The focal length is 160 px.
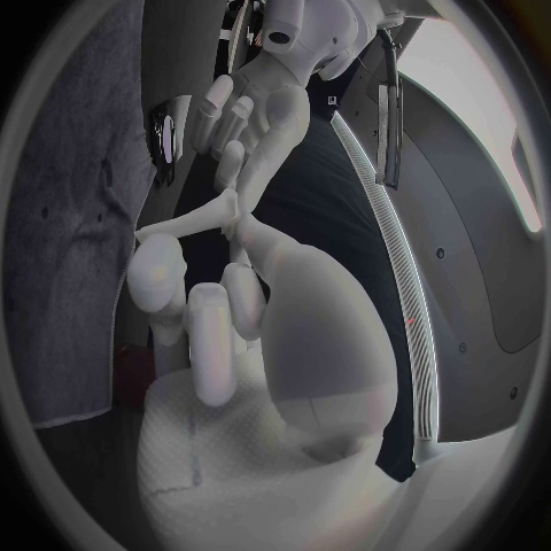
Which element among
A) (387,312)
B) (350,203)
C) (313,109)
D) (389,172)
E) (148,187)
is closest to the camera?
(148,187)

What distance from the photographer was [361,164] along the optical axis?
131.3 cm

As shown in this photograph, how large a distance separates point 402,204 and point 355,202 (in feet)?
1.407

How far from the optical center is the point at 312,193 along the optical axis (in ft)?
3.520

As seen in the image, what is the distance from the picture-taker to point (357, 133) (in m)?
1.311

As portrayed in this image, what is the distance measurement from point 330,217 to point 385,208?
24.30 inches

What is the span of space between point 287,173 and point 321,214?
357mm

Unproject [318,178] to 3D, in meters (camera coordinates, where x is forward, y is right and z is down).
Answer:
(1.148, 0.392, -0.643)

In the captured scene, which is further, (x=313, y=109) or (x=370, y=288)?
(x=313, y=109)

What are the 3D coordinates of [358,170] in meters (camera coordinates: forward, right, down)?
(1.351, 0.936, -0.900)

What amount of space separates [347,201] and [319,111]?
1.331m

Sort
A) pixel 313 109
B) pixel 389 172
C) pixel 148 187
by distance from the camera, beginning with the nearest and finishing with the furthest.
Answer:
1. pixel 148 187
2. pixel 389 172
3. pixel 313 109

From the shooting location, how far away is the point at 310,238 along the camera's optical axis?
37.21 inches

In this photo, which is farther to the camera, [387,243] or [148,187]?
[387,243]

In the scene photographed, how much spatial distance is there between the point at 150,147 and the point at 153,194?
75 millimetres

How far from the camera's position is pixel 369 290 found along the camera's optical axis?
95.9cm

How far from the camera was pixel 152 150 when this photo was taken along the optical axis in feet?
0.599

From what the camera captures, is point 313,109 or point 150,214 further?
point 313,109

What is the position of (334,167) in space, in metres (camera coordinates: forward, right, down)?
(1.281, 0.613, -0.840)

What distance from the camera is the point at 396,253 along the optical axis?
1038 mm

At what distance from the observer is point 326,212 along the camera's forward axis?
1.049 m

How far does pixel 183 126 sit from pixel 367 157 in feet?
5.550

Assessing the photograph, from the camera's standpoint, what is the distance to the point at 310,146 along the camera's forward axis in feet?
4.206
